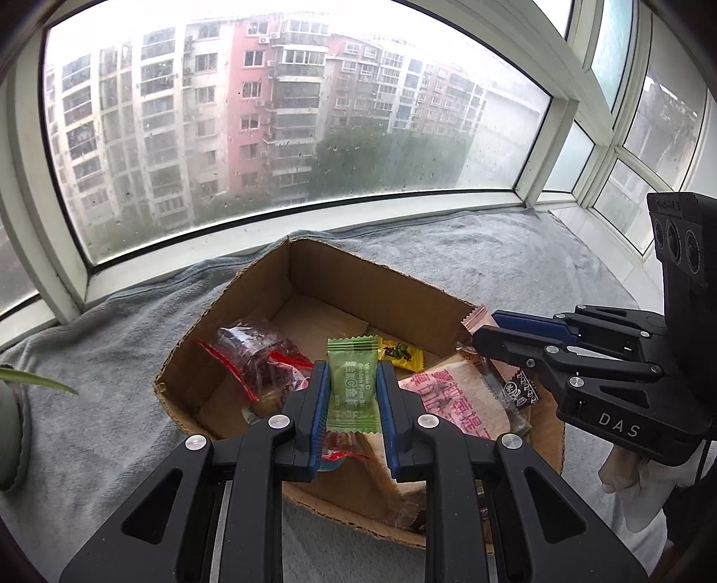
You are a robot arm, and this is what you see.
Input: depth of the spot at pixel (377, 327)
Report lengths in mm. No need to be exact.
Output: approximately 248 mm
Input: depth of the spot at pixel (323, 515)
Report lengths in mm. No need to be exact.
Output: approximately 96 mm
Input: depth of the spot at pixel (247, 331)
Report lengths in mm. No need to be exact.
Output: approximately 168 mm
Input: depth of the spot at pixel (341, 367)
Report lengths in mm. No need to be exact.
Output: approximately 124 mm
